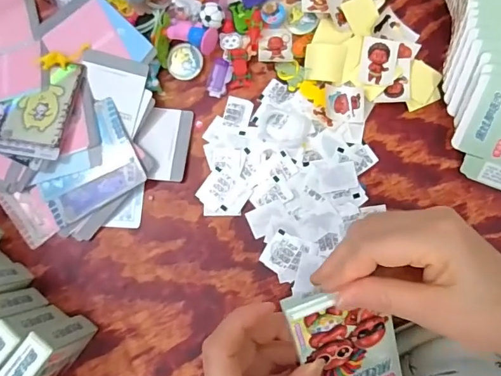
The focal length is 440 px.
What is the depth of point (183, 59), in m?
0.386
